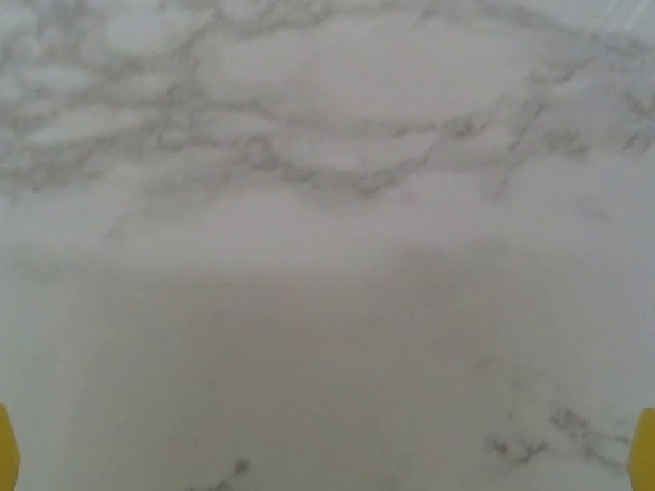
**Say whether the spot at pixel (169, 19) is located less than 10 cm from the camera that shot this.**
No

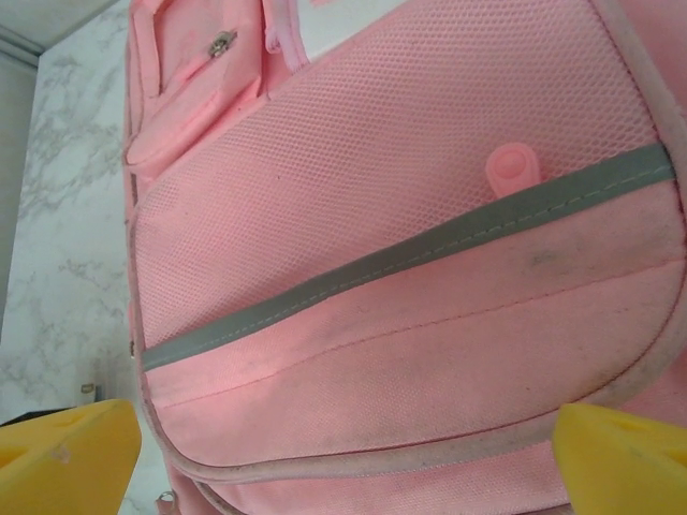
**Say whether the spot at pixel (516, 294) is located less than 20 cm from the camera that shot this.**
Yes

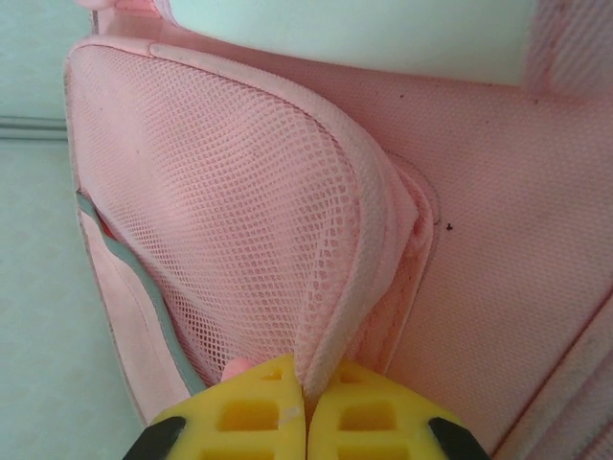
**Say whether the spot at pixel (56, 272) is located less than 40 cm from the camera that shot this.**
No

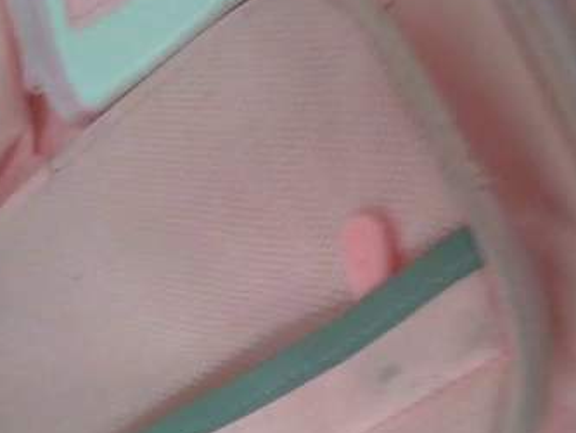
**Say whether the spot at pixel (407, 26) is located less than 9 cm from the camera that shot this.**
No

